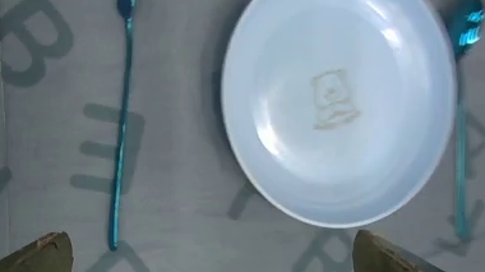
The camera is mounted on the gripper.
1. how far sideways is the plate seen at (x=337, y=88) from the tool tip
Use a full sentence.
The lateral shift required before the jaws line up with the plate seen at (x=337, y=88) is 99 mm right.
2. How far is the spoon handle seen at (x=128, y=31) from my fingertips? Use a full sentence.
The spoon handle seen at (x=128, y=31) is located 226 mm from the end effector's fingertips.
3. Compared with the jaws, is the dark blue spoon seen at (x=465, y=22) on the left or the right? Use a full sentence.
To line up with the dark blue spoon seen at (x=465, y=22), the gripper must shift right.
